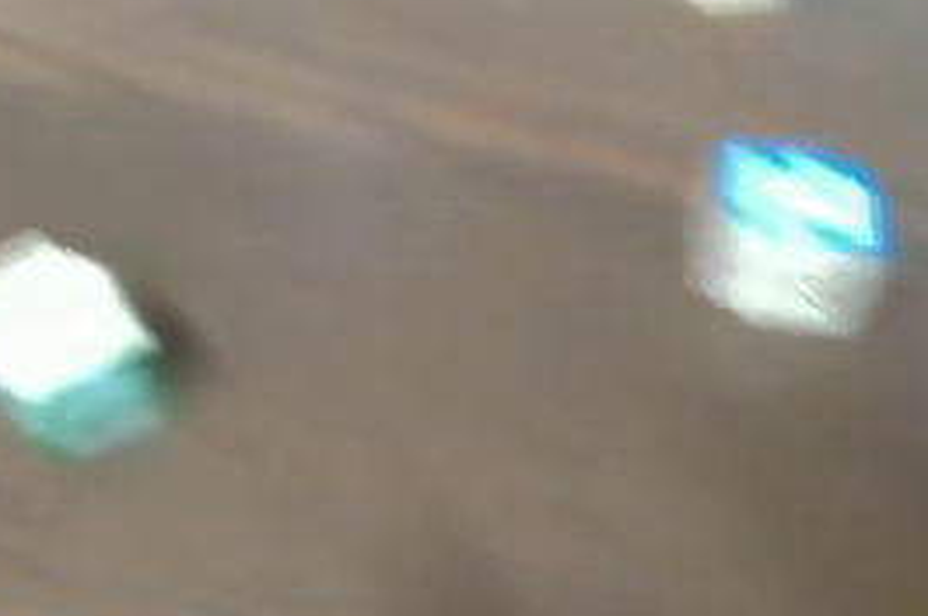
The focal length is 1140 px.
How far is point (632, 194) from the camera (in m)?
0.319
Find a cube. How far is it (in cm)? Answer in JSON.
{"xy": [796, 250], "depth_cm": 26.9}
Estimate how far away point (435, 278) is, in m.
0.298
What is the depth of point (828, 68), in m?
0.357
